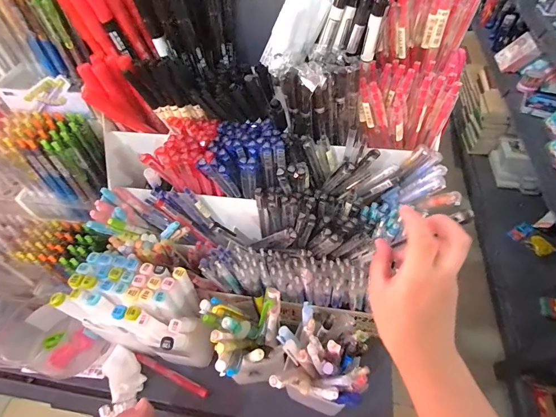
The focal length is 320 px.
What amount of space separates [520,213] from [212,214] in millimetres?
1765

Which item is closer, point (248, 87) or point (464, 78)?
point (248, 87)

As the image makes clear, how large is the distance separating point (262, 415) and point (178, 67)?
45.2cm

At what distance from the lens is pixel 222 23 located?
13.46 inches

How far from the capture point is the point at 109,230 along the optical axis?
40.6 centimetres

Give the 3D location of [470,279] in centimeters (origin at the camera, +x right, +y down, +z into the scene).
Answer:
(92.5, 33.9, 152.1)

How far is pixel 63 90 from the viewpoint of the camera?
1.204 feet

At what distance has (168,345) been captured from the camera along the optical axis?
1.066ft

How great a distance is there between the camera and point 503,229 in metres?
1.677

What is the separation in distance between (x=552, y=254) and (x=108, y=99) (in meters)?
1.824

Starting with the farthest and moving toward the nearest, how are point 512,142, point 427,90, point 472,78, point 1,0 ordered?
point 472,78, point 512,142, point 1,0, point 427,90

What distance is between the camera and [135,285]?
36.1 cm

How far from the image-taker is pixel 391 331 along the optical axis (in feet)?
0.908

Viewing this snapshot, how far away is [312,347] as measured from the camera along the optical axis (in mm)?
325

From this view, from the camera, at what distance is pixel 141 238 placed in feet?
1.378

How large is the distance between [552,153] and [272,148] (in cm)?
146.8

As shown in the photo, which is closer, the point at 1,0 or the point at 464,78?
the point at 1,0

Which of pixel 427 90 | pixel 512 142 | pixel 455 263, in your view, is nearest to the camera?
pixel 455 263

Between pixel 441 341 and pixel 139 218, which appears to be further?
pixel 139 218

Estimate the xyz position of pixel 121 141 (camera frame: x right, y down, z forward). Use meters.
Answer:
(-0.204, -0.087, 0.411)

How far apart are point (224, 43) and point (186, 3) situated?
5.2cm

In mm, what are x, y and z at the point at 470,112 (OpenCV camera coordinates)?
(1160, -582, 1914)

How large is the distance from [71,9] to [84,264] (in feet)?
0.929
